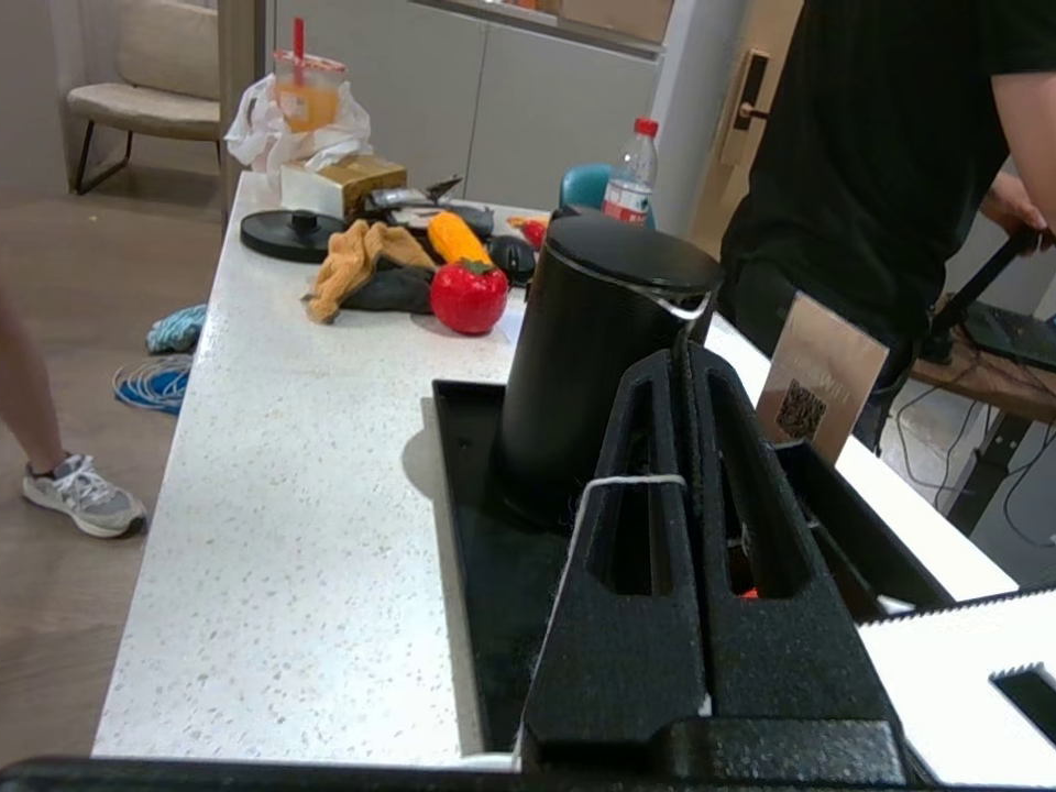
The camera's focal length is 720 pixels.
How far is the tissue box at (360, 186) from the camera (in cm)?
91.0
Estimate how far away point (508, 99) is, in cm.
196.5
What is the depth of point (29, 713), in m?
1.091
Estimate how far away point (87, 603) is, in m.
1.281
